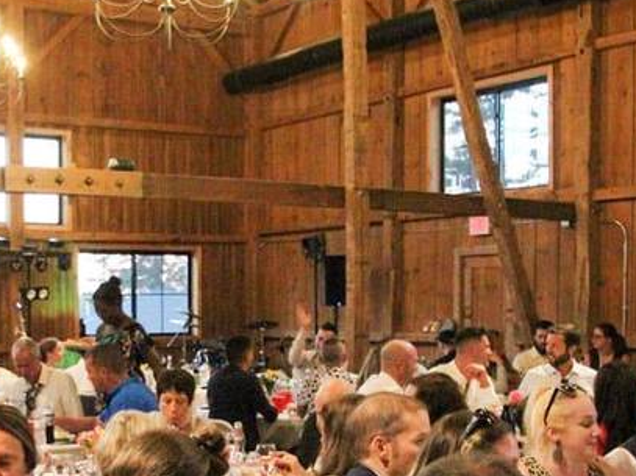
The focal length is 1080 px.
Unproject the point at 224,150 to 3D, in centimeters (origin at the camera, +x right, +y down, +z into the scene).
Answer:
(-158, -146, 1820)

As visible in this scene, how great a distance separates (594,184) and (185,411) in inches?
328

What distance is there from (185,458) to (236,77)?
15.6 meters

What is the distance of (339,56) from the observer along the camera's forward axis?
15957mm

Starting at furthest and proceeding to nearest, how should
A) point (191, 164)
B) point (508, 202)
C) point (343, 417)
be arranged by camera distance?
1. point (191, 164)
2. point (508, 202)
3. point (343, 417)

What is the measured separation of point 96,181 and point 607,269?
6.07 metres

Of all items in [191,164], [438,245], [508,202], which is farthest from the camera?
[191,164]

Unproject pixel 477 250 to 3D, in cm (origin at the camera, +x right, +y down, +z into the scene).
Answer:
(204, 18, 1428)

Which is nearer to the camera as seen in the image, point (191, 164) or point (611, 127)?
point (611, 127)

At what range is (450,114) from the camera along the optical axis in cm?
1525

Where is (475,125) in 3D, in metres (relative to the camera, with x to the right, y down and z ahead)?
(1.63, -1.16, 11.67)

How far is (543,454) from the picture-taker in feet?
13.8

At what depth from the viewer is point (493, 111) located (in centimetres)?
1468

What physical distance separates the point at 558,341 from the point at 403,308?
20.7ft

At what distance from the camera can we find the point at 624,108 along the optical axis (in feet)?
42.6

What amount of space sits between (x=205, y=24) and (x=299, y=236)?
13.5 feet

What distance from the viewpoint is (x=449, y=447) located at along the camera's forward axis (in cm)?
338

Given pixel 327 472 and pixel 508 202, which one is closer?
pixel 327 472

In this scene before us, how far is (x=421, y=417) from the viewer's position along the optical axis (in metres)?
3.61

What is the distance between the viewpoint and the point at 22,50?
16139mm

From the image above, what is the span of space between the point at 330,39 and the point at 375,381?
974 cm

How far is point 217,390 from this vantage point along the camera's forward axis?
24.5ft

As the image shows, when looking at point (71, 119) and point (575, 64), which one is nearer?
point (575, 64)
